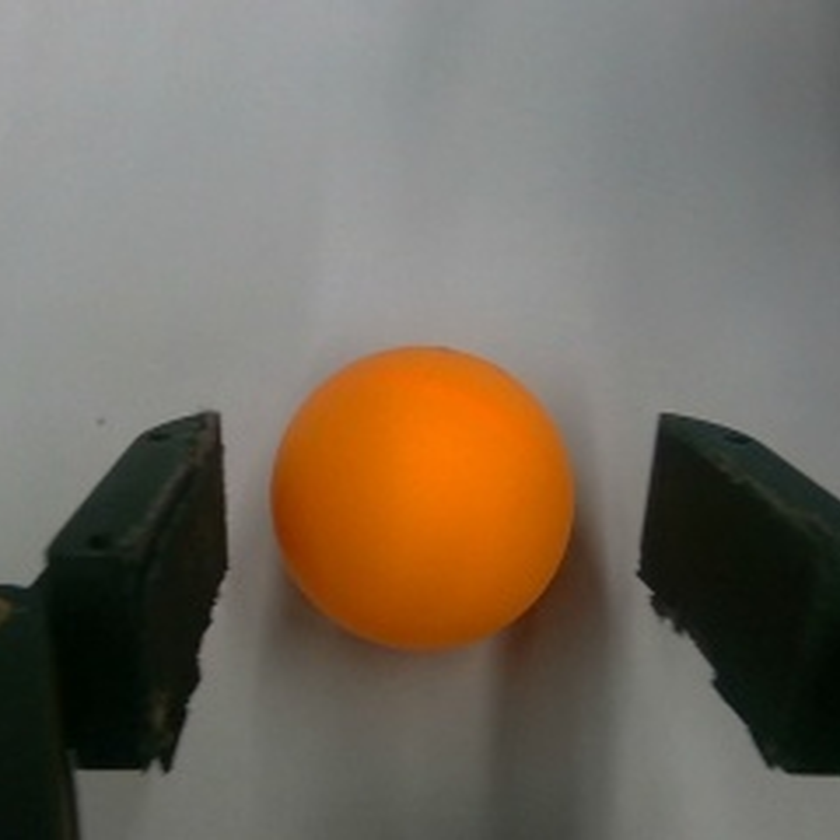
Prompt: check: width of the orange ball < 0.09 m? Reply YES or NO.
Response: YES

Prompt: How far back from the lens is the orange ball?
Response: 0.089 m

